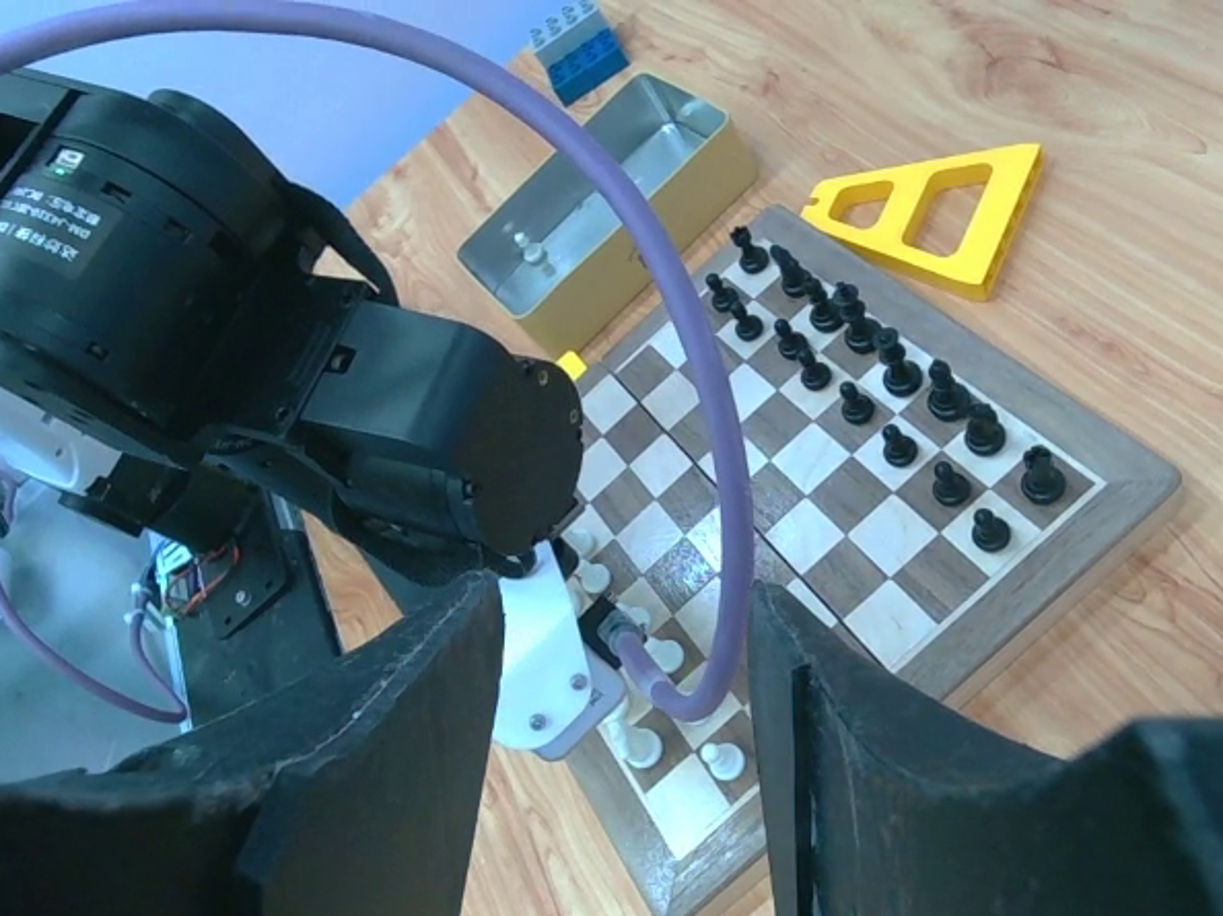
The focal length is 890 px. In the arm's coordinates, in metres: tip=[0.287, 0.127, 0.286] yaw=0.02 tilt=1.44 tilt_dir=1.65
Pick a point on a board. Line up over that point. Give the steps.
Board: pixel (939, 606)
Going straight down, the gripper lands at: (920, 847)
Gap right in the image ~ 0.026 m
Gap up in the image ~ 0.092 m
Image right, in the arm's axes = (cos(yaw), sin(yaw)) = (cos(0.02), sin(0.02)) = (1.000, 0.020)
Image up, in the arm's axes = (-sin(yaw), cos(yaw)) = (-0.020, 1.000)
Move = gap right * image right + gap up * image up = 0.026 * (1.000, 0.020) + 0.092 * (-0.020, 1.000) = (0.024, 0.093) m
Goal = tip + move = (0.287, 0.127) + (0.024, 0.093) = (0.311, 0.220) m
Distance to move = sqrt(0.024**2 + 0.093**2) = 0.096 m
Lined up to begin with (within 0.02 m)? 0.096 >= 0.02, so no
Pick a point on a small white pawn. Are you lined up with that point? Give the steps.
Small white pawn: pixel (721, 756)
Going straight down, the gripper lands at: (920, 847)
Gap right in the image ~ -0.076 m
Gap up in the image ~ 0.040 m
Image right, in the arm's axes = (cos(yaw), sin(yaw)) = (cos(0.02), sin(0.02)) = (1.000, 0.020)
Image up, in the arm's axes = (-sin(yaw), cos(yaw)) = (-0.020, 1.000)
Move = gap right * image right + gap up * image up = -0.076 * (1.000, 0.020) + 0.040 * (-0.020, 1.000) = (-0.077, 0.038) m
Goal = tip + move = (0.287, 0.127) + (-0.077, 0.038) = (0.210, 0.165) m
Distance to move = sqrt((-0.077)**2 + 0.038**2) = 0.086 m
Lined up (within 0.02 m)? 0.086 >= 0.02, so no
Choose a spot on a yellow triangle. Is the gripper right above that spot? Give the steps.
Yellow triangle: pixel (1007, 165)
Going straight down, the gripper lands at: (920, 847)
Gap right in the image ~ 0.102 m
Gap up in the image ~ 0.340 m
Image right, in the arm's axes = (cos(yaw), sin(yaw)) = (cos(0.02), sin(0.02)) = (1.000, 0.020)
Image up, in the arm's axes = (-sin(yaw), cos(yaw)) = (-0.020, 1.000)
Move = gap right * image right + gap up * image up = 0.102 * (1.000, 0.020) + 0.340 * (-0.020, 1.000) = (0.095, 0.342) m
Goal = tip + move = (0.287, 0.127) + (0.095, 0.342) = (0.382, 0.469) m
Distance to move = sqrt(0.095**2 + 0.342**2) = 0.355 m
Lined up (within 0.02 m)? 0.355 >= 0.02, so no
